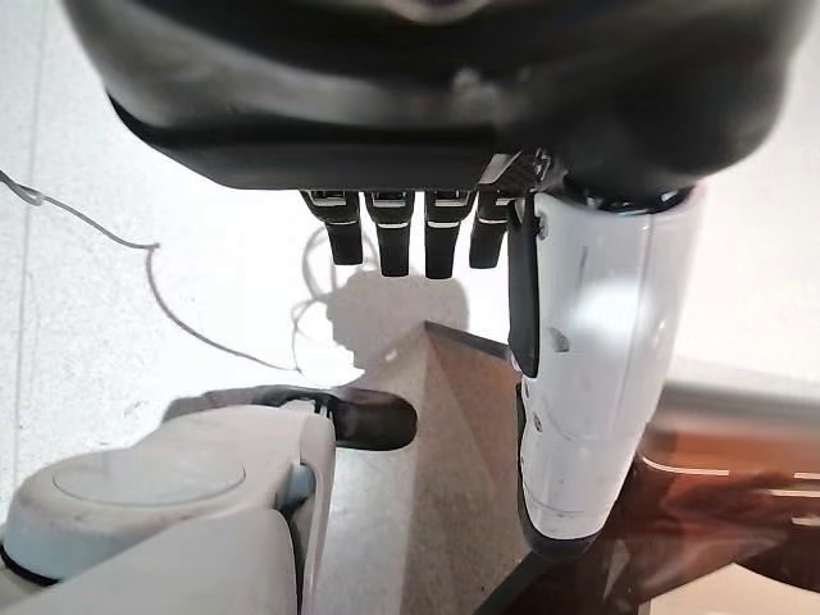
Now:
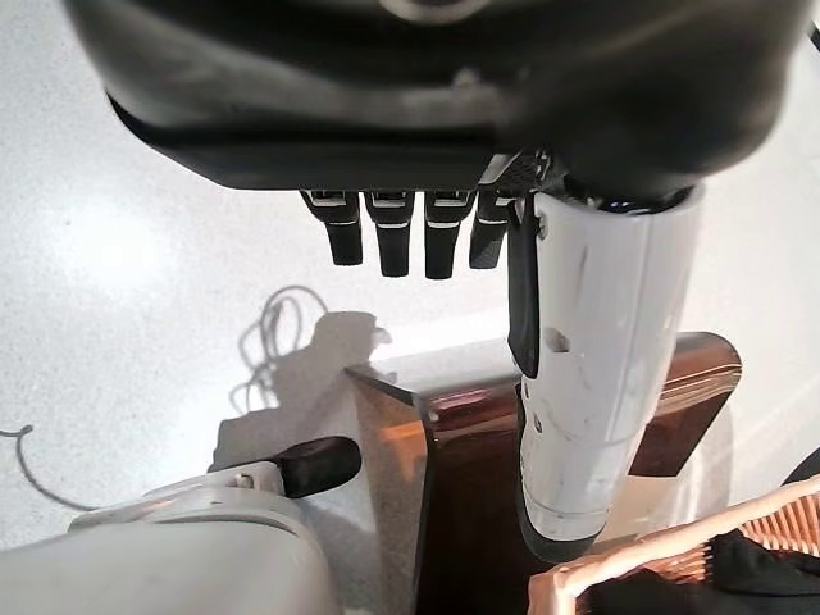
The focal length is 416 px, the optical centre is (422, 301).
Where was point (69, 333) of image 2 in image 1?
[152, 192]
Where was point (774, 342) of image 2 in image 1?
out of view
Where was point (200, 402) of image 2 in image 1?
[262, 308]
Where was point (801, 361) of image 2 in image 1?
out of view
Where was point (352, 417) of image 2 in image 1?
[420, 378]
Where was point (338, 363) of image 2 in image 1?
[421, 313]
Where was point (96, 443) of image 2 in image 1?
[147, 316]
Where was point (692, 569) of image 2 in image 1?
out of view
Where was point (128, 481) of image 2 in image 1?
[167, 367]
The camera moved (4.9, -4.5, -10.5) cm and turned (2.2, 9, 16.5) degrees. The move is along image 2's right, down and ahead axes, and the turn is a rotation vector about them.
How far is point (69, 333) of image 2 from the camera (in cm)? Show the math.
In image 1: (152, 192)
Lens distortion: small
Without the rotation = (152, 192) rotated by (-2.2, -9, -16.5) degrees = (29, 297)
Parallax in x = 29 - 69 = -40 px
Pixels from centre = 29 - 422 = -393 px
Depth = (focal length * move right - pixels from centre * move ahead) / parallax = (416 * 4.9 - (-393) * (-10.5)) / (-40) = (2038.4 - 4126.5) / (-40) = -2088.1 / (-40) = 52.2 cm
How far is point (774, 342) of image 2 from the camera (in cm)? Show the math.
In image 1: out of view, so can't triangulate
Estimated depth: about 85.2 cm
